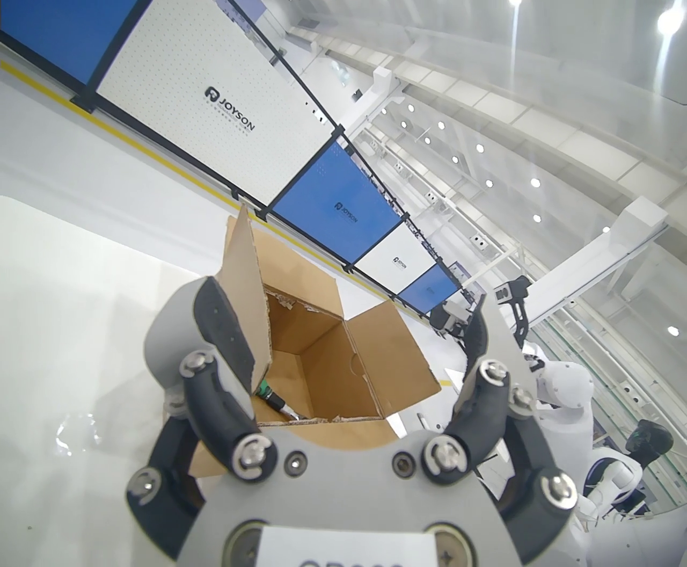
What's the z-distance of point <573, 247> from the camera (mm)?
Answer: about 6117 mm
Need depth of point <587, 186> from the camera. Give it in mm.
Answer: about 5056 mm
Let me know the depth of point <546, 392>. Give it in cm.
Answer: about 41.8 cm
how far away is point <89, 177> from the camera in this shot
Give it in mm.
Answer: about 1275 mm
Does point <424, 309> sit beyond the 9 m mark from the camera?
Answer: no
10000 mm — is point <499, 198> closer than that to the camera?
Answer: yes
